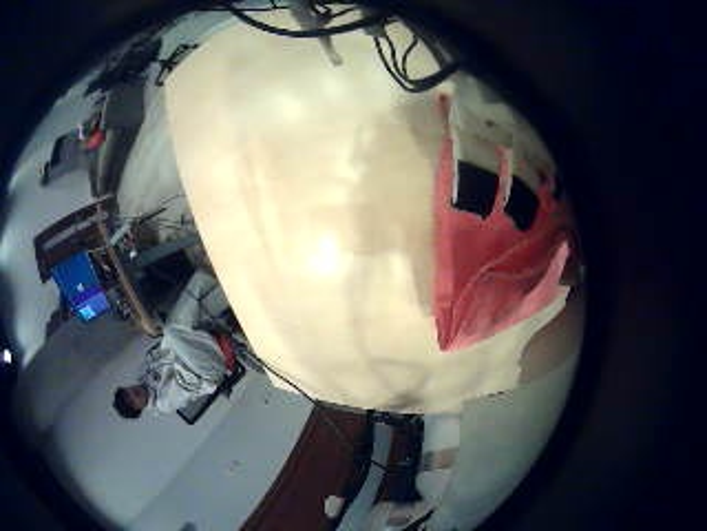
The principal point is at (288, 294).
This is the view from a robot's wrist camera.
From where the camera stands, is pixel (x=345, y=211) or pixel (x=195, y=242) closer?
pixel (x=345, y=211)
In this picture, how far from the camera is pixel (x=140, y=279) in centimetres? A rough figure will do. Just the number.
136
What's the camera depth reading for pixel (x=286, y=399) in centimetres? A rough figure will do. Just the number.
162
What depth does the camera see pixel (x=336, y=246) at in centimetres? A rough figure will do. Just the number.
16
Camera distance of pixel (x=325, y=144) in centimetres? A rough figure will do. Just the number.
11
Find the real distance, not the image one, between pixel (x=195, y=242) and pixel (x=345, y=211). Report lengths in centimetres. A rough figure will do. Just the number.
107
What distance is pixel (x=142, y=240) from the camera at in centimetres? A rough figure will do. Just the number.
162
